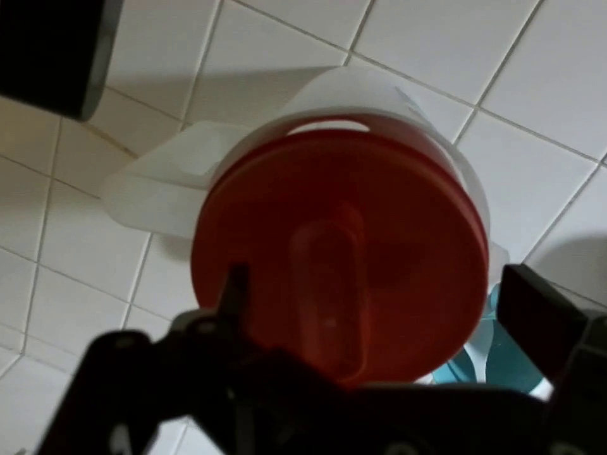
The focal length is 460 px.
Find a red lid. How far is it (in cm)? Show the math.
Pixel: (346, 217)
Opposite edges: (195, 238), (486, 275)
Apparent size = √((486 - 195)² + (275 - 238)²) = 293 px
Real size ≈ 11.1 cm
Distance from the camera = focal length × real size / apparent size = 460 × 11.1 / 293 = 17.4 cm
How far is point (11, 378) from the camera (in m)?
0.562
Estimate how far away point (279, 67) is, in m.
0.385
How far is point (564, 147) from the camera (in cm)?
37.6
